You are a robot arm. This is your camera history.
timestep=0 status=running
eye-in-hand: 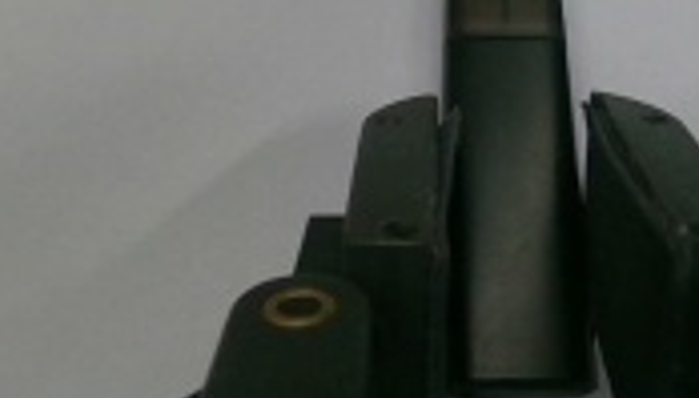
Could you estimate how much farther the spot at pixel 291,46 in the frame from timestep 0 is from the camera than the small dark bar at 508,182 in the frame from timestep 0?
1.1 inches.
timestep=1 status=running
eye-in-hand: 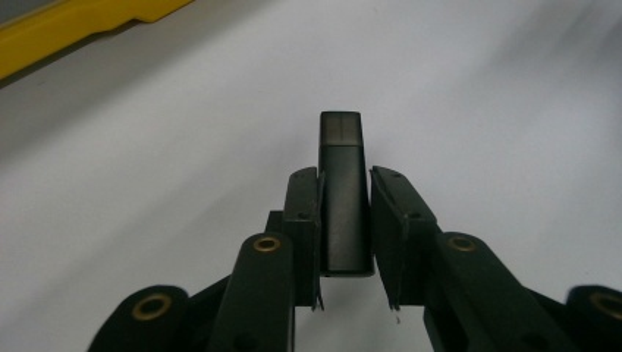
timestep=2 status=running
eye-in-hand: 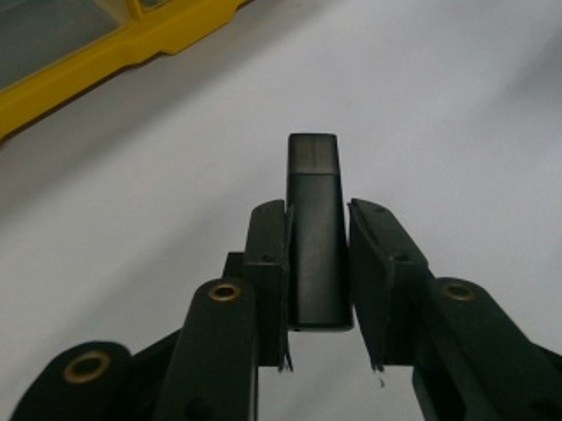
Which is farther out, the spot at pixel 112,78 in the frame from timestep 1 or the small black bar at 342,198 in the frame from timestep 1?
The spot at pixel 112,78 in the frame from timestep 1.
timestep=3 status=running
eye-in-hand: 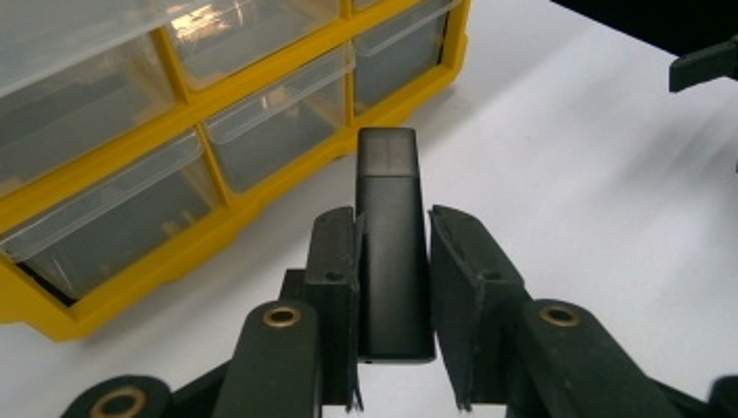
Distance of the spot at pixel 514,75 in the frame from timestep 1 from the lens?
7.3 inches.
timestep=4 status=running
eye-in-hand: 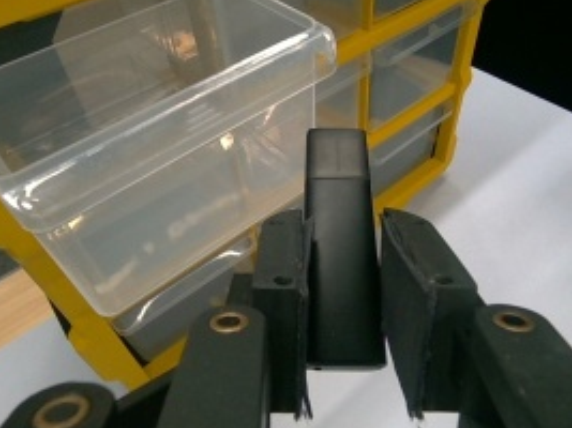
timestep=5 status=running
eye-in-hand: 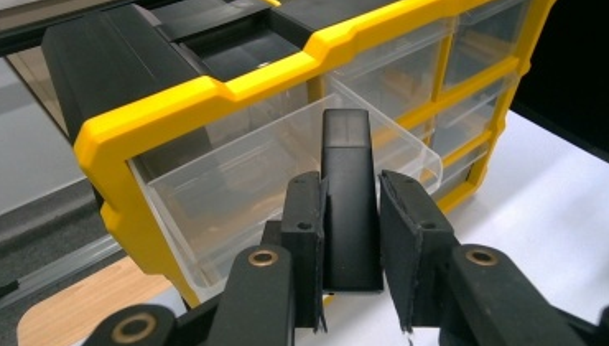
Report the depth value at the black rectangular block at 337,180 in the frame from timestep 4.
3.8 inches.
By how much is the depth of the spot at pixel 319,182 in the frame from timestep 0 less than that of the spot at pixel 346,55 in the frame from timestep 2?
5.2 inches.
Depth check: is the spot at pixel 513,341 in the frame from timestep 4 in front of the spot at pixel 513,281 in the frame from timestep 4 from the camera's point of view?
Yes.
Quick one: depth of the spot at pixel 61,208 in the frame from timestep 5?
54.3 inches.
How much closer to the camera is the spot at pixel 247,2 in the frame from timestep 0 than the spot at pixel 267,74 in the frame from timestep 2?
4.5 inches.
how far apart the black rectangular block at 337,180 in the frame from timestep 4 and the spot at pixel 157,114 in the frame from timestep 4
2.5 inches.
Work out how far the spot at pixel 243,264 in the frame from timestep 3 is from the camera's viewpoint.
12.7 inches.
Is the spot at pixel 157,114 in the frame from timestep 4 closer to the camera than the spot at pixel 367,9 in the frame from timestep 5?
Yes.
